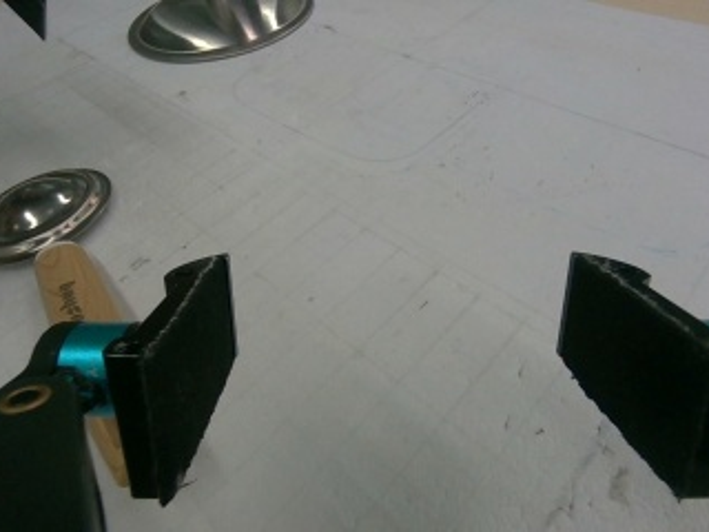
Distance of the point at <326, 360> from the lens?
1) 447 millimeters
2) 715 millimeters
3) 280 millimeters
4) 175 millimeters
4
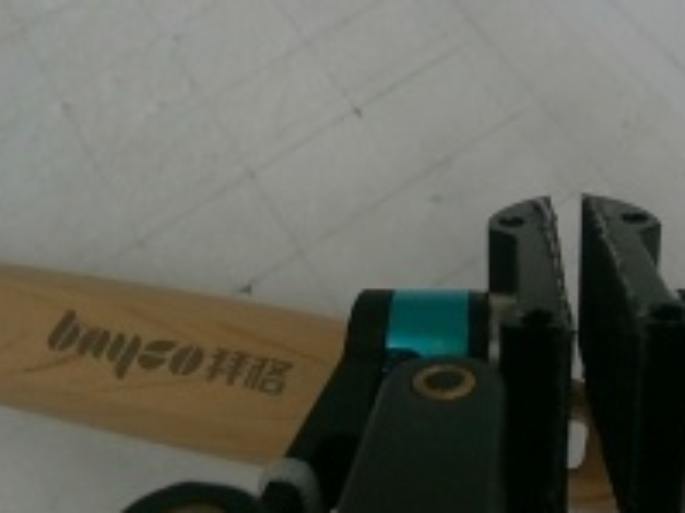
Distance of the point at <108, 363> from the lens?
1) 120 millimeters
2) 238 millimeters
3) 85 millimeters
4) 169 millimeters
1
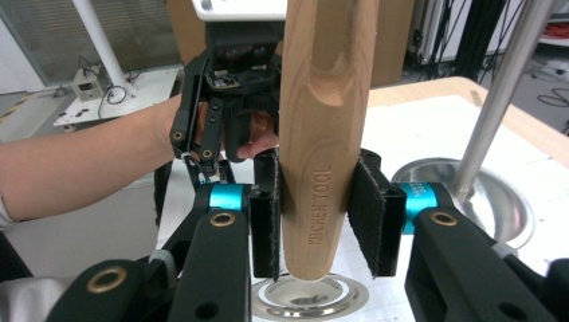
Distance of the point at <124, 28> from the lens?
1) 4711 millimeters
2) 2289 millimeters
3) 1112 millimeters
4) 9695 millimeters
2
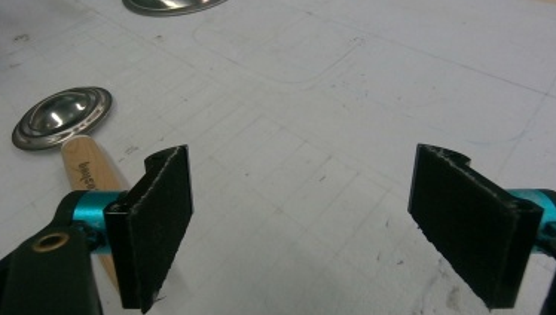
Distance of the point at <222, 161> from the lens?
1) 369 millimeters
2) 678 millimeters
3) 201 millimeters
3
